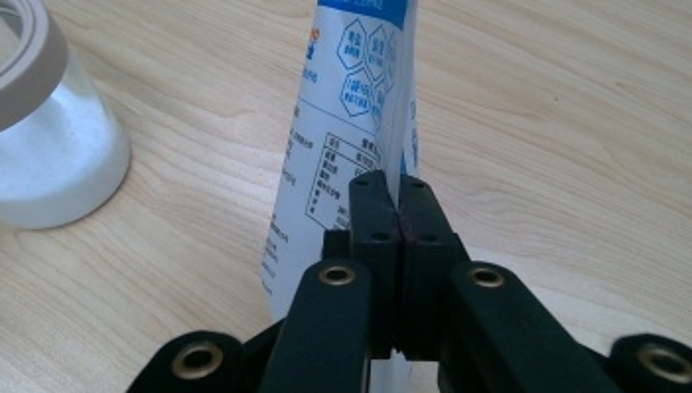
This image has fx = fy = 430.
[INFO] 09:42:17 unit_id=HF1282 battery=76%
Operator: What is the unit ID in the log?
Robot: HF1282
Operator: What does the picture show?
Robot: A black gripper holds a white and blue printed packet above a light wood-grain surface, with a clear jar of white contents to the left.
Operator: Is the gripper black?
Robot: Yes, the gripper is black.
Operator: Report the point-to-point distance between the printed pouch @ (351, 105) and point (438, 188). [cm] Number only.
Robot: 13.7
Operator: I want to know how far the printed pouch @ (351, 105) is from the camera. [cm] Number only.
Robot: 12.7
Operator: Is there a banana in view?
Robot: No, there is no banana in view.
